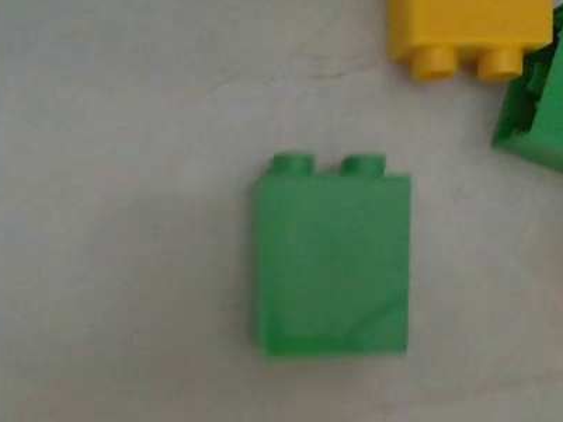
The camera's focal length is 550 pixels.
Question: In the picture, if the green lego at <330, 229> slid a little to the right, would the sideways gap between the green lego at <330, 229> and the yellow lego at <462, 7> widen?
Answer: no

Question: Sweeping your eyes across the image from right to left, which do you reach first, the green lego at <330, 229> or the yellow lego at <462, 7>?
Answer: the yellow lego

Question: Trimming the image from the bottom edge upward, which of the green lego at <330, 229> or the yellow lego at <462, 7> stays visible longer?
Answer: the yellow lego

